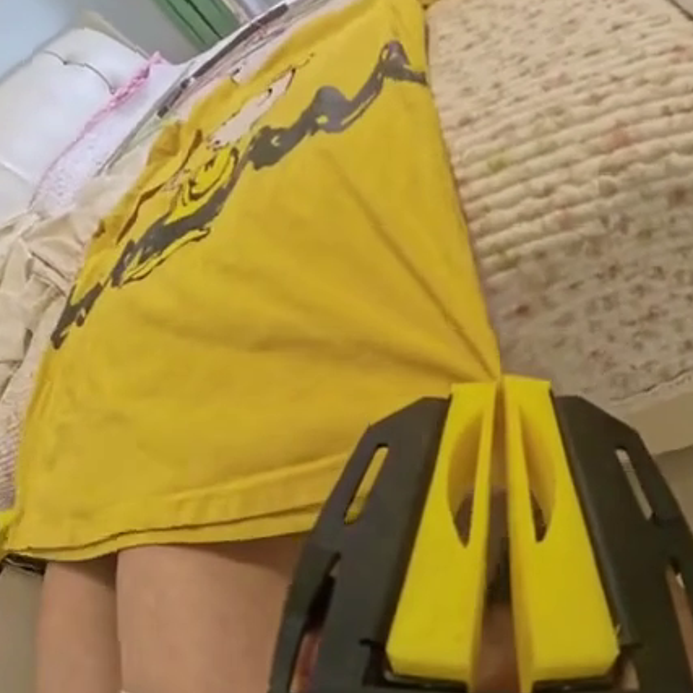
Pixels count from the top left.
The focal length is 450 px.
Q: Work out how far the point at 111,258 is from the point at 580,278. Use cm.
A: Just about 59.7 centimeters.
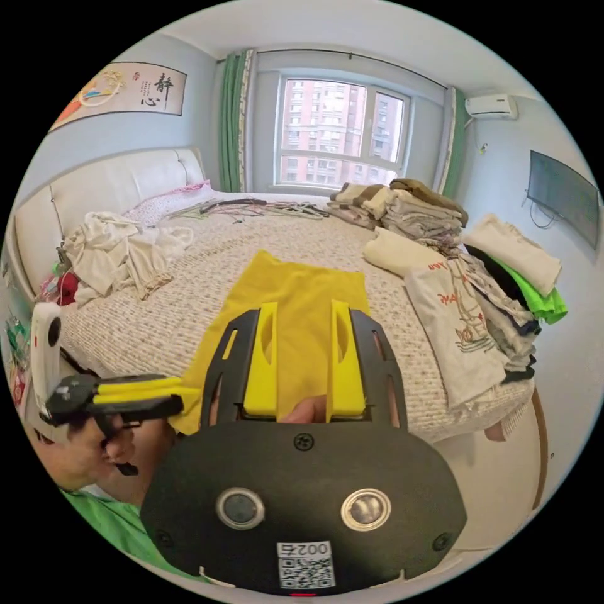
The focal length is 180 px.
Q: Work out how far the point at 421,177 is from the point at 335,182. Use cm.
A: Just about 140.2 centimeters.
